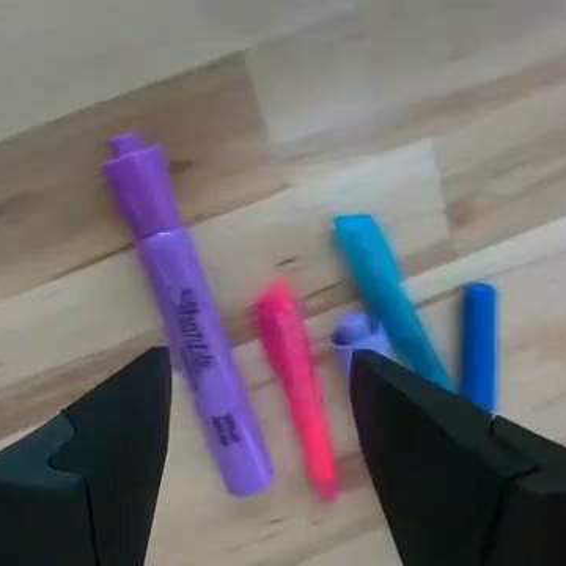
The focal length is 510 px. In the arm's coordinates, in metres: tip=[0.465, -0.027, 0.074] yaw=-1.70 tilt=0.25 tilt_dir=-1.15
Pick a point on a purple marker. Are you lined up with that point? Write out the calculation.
Purple marker: at (187, 319)
Spot straight below the gripper: (222, 314)
Gap right in the image ~ -0.011 m
Gap up in the image ~ 0.000 m
Image right, in the arm's axes = (cos(yaw), sin(yaw)) = (cos(-1.70), sin(-1.70)) = (-0.129, -0.992)
Image up, in the arm's axes = (-sin(yaw), cos(yaw)) = (0.992, -0.129)
Move = gap right * image right + gap up * image up = -0.011 * (-0.129, -0.992) + 0.000 * (0.992, -0.129) = (0.001, 0.011) m
New position = tip + move = (0.465, -0.027) + (0.001, 0.011) = (0.466, -0.016) m
Length of the move = sqrt(0.001**2 + 0.011**2) = 0.011 m
Lined up (within 0.02 m)? 0.011 < 0.02, so yes
